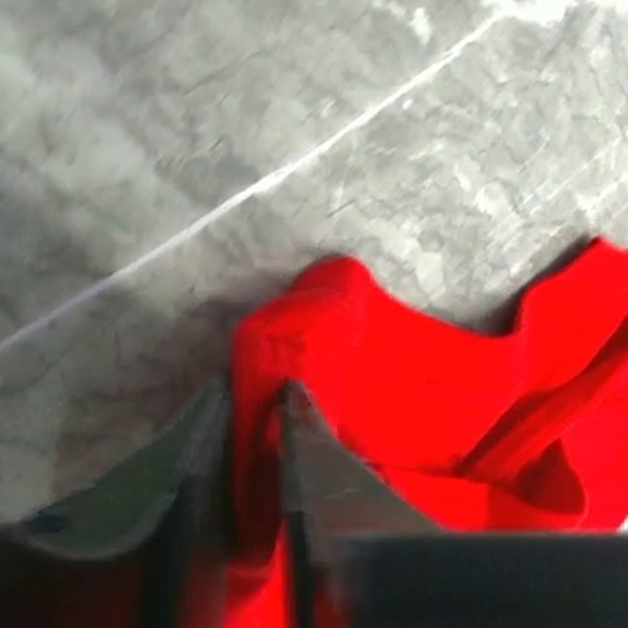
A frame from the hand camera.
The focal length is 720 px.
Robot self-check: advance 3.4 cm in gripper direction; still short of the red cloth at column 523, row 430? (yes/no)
yes
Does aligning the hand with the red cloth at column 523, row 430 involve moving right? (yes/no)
yes
